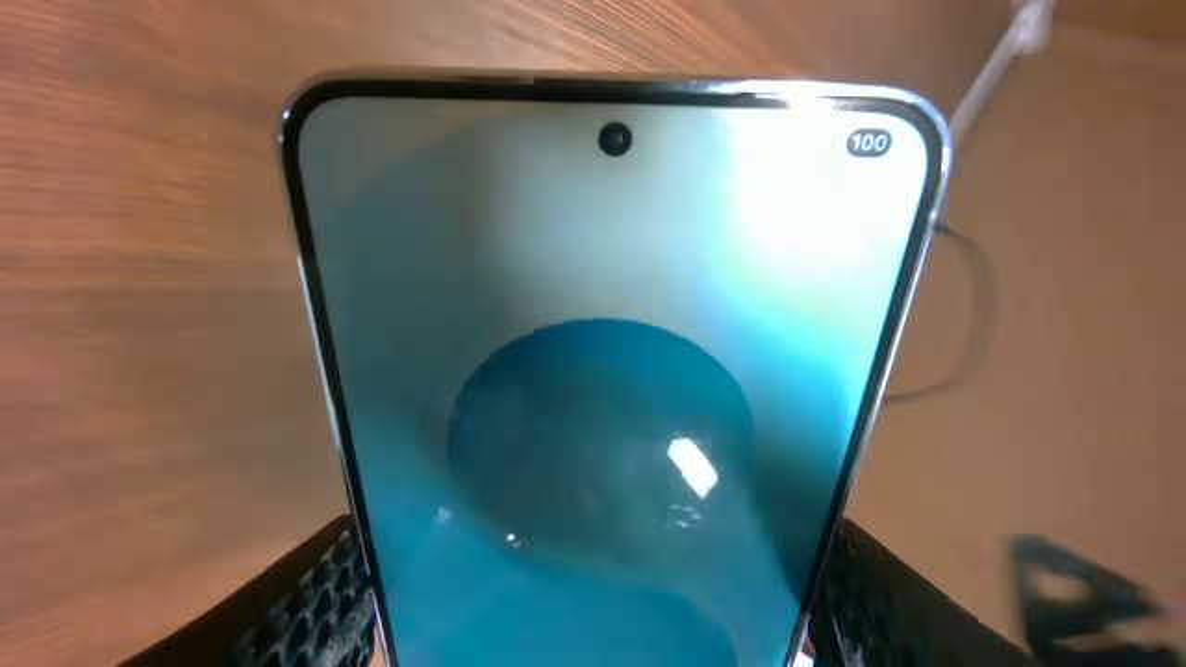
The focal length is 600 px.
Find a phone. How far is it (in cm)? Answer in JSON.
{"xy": [612, 256], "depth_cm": 7.0}
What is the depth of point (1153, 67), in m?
0.69
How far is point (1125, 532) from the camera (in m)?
0.74
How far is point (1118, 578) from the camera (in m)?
0.32
